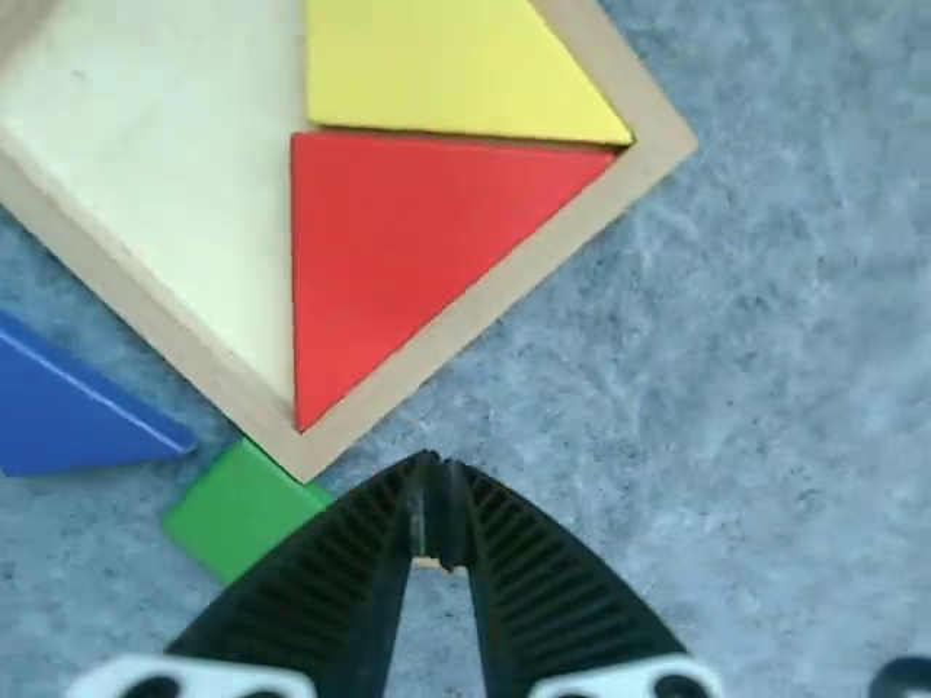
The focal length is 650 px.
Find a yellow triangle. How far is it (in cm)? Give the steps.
Location: (441, 66)
Edge pixels: (307, 55), (584, 72)
Size in pixels = √((584 - 307)² + (72 - 55)²) = 278 px
Actual size ≈ 5.7 cm
Depth = focal length · actual size / size in pixels = 650 · 5.7 / 278 = 13.3 cm
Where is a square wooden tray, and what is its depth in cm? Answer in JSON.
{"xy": [150, 115], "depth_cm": 14.6}
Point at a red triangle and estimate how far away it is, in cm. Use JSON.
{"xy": [405, 218], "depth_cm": 14.4}
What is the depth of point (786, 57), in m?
0.143
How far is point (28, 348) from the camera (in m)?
0.155
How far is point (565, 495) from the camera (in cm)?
17.2
